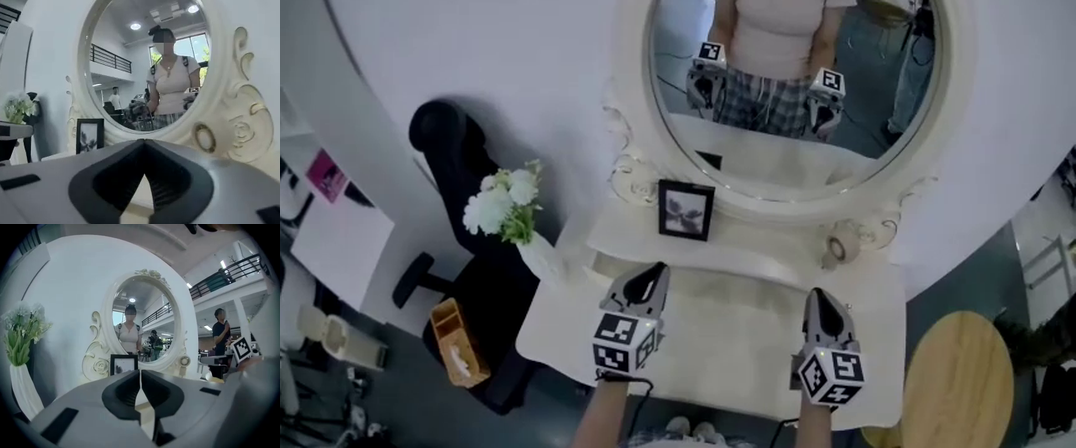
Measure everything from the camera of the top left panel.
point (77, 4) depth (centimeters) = 47.4
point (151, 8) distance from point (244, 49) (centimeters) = 34.5
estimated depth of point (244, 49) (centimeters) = 18.9
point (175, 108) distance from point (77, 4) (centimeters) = 77.6
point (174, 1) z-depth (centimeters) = 28.2
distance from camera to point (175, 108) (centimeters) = 32.8
